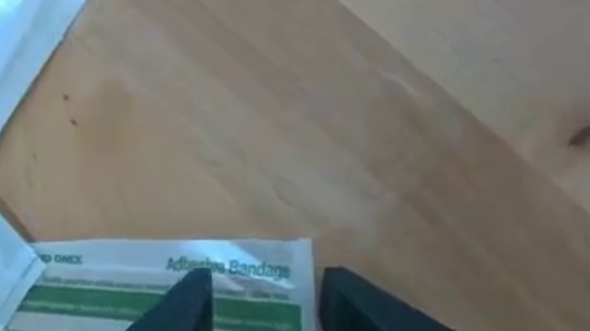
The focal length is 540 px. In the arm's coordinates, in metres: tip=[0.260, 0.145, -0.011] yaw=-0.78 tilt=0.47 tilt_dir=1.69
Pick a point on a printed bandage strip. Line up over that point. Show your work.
Printed bandage strip: at (256, 315)
Going straight down, the gripper lands at: (286, 292)
Offset right in the image ≈ -0.006 m
Offset up in the image ≈ -0.006 m
Image right, in the arm's axes = (cos(yaw), sin(yaw)) = (cos(-0.78), sin(-0.78)) = (0.711, -0.703)
Image up, in the arm's axes = (-sin(yaw), cos(yaw)) = (0.703, 0.711)
Move = offset right × image right + offset up × image up = -0.006 × (0.711, -0.703) + (-0.006) × (0.703, 0.711) = (-0.008, 0.000) m
Target = tip + move = (0.260, 0.145) + (-0.008, 0.000) = (0.252, 0.145) m
Distance to move = √((-0.008)² + 0.000²) = 0.008 m
Lined up to begin with (within 0.02 m)? 0.008 < 0.02, so yes
